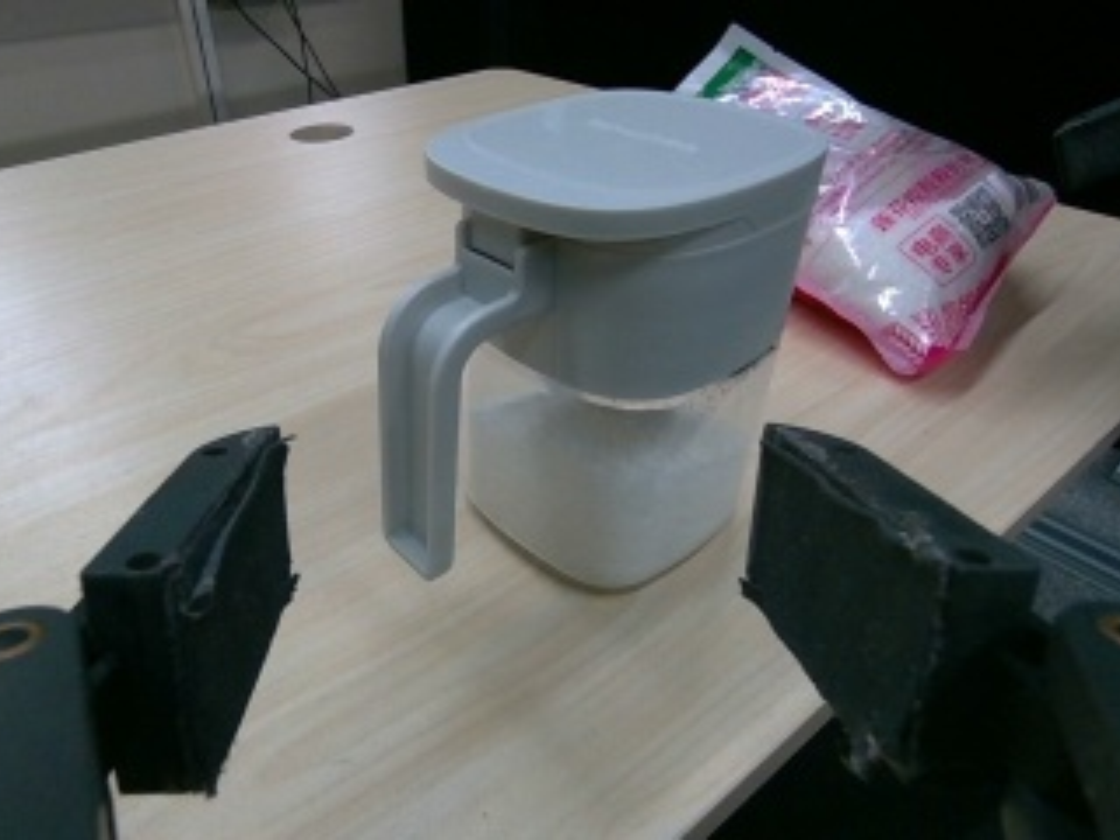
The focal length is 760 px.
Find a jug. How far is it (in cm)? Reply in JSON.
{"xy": [607, 330], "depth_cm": 16.1}
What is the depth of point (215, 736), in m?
0.072
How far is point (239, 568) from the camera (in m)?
0.078
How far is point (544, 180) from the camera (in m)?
0.152
